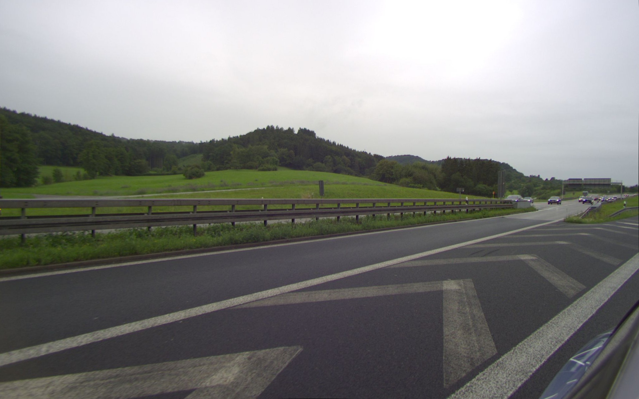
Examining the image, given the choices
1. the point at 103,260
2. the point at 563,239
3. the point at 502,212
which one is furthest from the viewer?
the point at 502,212

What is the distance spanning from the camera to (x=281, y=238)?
1074 cm

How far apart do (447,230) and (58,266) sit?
13157 millimetres

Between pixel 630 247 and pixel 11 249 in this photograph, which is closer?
pixel 11 249

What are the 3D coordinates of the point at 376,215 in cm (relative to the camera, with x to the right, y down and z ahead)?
(305, 93, 1636)

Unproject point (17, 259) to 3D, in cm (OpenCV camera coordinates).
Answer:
(-589, 123, 654)

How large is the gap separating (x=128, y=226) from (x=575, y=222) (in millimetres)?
22600

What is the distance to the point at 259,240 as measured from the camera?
10263 mm

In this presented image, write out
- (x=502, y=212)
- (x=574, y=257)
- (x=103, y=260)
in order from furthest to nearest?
(x=502, y=212)
(x=574, y=257)
(x=103, y=260)

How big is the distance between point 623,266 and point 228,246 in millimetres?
9397

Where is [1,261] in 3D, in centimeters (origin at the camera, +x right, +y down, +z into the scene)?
(-613, 124, 645)

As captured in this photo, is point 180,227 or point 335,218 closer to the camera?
point 180,227

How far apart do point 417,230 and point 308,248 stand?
6.55m

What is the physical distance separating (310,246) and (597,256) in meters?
7.29

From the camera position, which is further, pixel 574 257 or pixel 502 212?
pixel 502 212

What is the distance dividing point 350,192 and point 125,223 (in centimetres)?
3587

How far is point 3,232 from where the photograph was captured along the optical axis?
6.98 metres

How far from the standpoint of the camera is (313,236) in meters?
11.8

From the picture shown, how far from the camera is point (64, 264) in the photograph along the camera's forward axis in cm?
687

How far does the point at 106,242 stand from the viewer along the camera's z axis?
8986mm

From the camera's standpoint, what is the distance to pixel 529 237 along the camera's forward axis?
11892 millimetres

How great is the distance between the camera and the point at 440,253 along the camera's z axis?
336 inches

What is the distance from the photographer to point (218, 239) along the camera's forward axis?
945 cm
